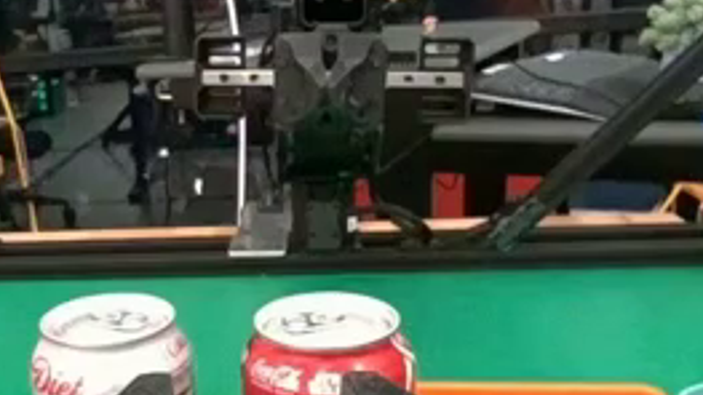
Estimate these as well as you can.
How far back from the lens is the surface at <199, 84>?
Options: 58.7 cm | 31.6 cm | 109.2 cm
58.7 cm
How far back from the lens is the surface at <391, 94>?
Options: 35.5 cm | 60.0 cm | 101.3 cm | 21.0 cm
60.0 cm
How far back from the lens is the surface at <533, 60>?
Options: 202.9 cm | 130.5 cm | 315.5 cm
130.5 cm
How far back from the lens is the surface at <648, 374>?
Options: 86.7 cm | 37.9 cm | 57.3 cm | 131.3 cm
57.3 cm
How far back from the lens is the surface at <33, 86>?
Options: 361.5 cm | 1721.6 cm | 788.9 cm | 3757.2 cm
361.5 cm
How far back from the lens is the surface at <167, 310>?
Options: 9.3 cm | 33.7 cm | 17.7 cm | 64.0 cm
33.7 cm
